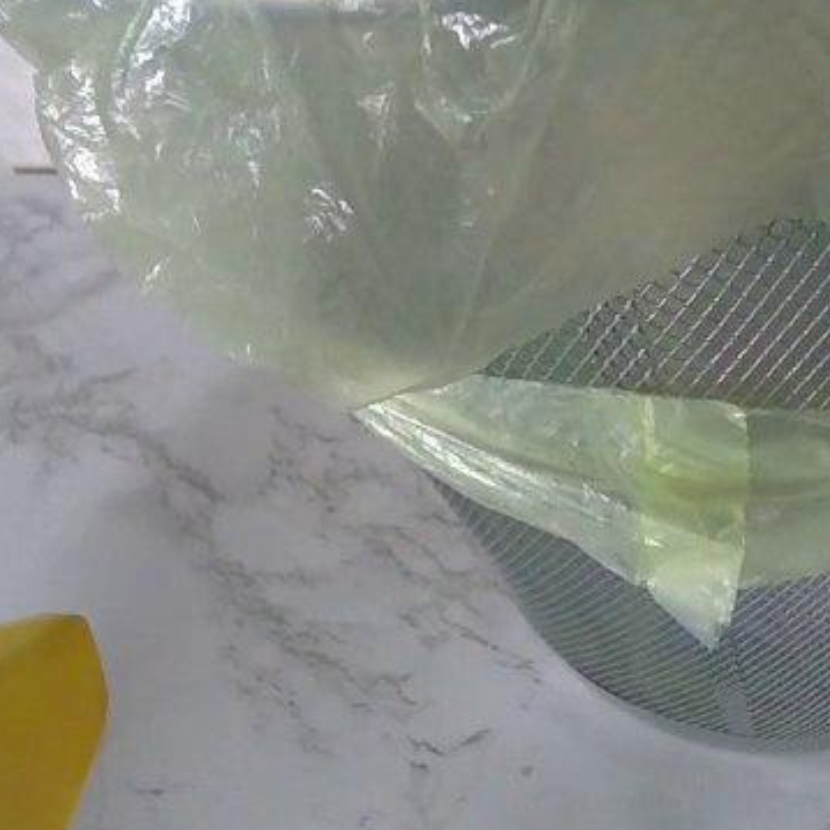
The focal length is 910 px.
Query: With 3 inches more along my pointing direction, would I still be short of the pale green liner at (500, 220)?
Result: no
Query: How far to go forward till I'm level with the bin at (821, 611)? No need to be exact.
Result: 4 inches
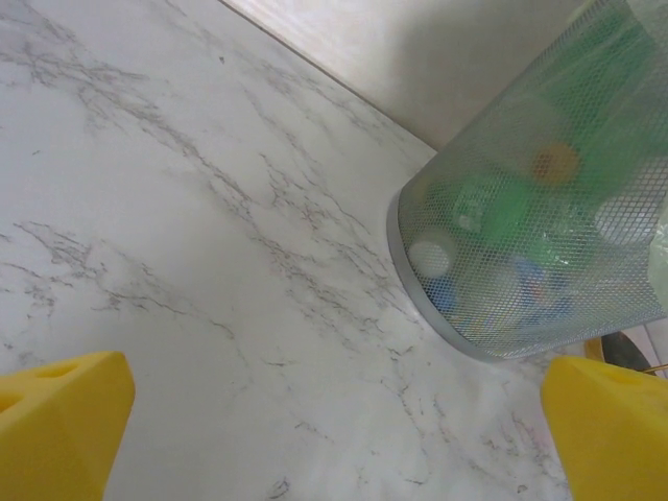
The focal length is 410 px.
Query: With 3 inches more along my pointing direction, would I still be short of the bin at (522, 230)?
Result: yes
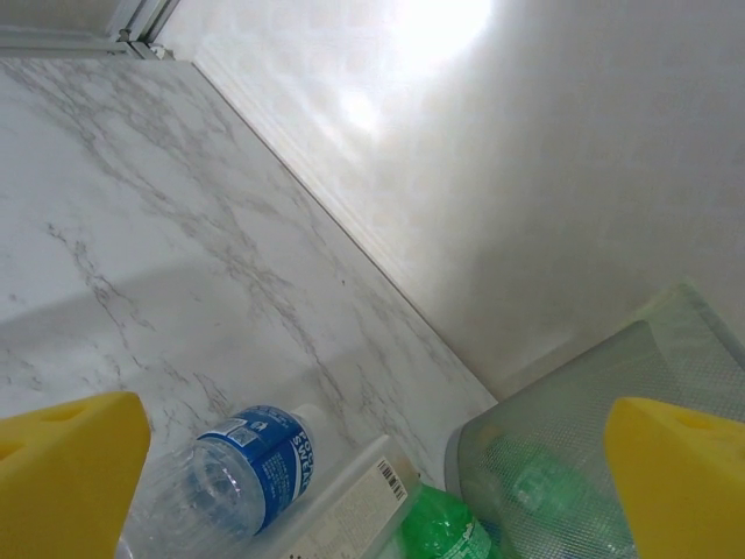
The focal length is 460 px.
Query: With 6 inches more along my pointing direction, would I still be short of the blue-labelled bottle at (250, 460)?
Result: no
